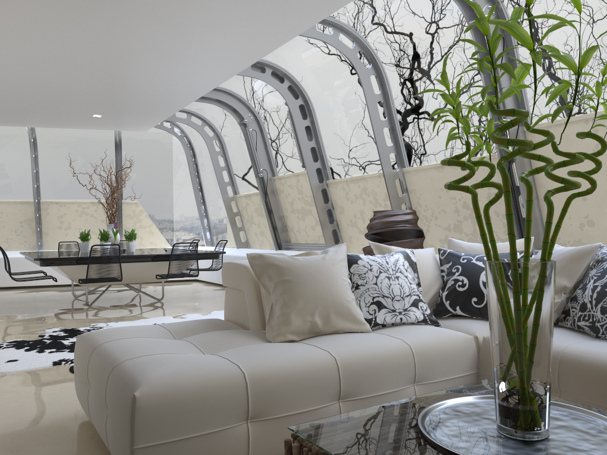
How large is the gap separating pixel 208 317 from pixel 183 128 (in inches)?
213

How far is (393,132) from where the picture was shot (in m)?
5.96

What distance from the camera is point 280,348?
2.47 m

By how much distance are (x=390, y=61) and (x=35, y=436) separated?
4.73 m

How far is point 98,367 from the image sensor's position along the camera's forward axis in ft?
8.12

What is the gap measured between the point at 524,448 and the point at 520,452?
4 centimetres

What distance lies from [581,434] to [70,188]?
422 inches

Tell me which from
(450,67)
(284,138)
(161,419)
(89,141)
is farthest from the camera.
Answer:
(89,141)

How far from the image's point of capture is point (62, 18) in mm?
4517

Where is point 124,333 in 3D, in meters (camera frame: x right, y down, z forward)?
(-0.98, 0.58, 2.87)

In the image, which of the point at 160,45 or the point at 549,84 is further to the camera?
the point at 160,45

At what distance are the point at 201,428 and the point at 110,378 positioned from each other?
0.50m

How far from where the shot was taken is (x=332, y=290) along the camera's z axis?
2824 mm

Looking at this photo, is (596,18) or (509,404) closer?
(509,404)

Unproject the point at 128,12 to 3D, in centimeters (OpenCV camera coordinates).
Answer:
(-147, -181, 443)

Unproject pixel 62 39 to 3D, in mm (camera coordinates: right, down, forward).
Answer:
(-2295, -1793, 5008)

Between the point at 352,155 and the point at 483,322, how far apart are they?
3971 millimetres

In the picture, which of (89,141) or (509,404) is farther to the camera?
(89,141)

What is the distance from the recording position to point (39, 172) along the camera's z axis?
10385 mm

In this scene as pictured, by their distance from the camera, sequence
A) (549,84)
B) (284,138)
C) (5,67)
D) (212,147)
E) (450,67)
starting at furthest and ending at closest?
(212,147) → (284,138) → (5,67) → (450,67) → (549,84)

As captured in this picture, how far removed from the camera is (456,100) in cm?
178

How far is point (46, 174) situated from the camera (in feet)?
34.2

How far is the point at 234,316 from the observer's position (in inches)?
133
